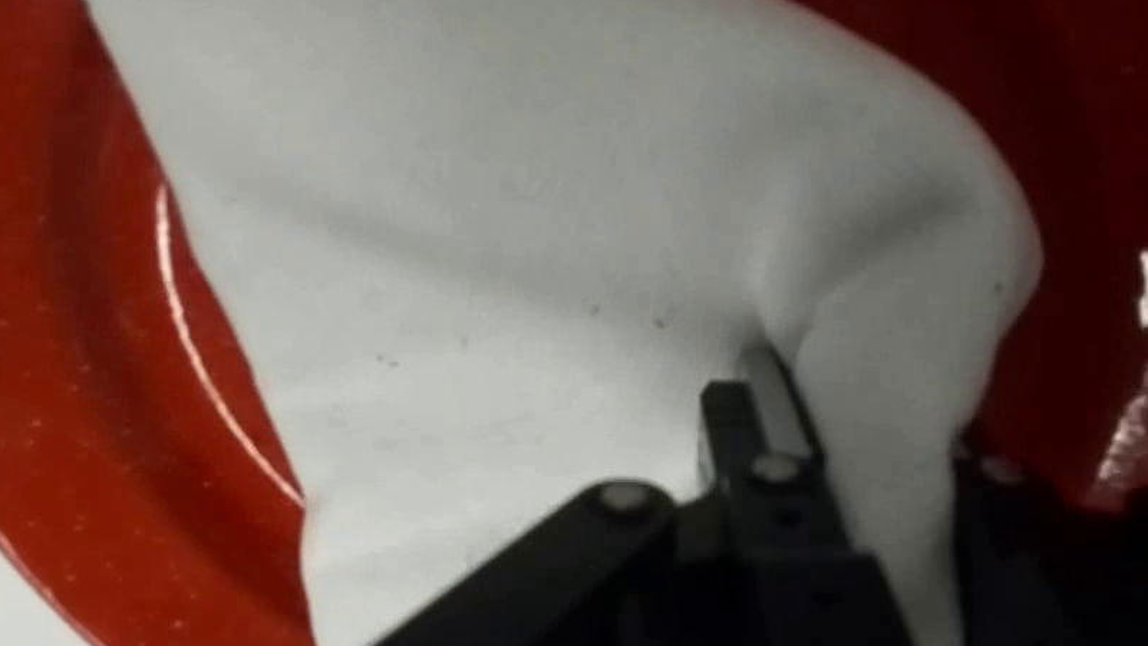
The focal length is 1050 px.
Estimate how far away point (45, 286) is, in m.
0.199
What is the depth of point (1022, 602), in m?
0.107
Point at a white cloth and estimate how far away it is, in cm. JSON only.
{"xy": [553, 170], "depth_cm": 16.9}
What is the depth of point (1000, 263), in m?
0.147
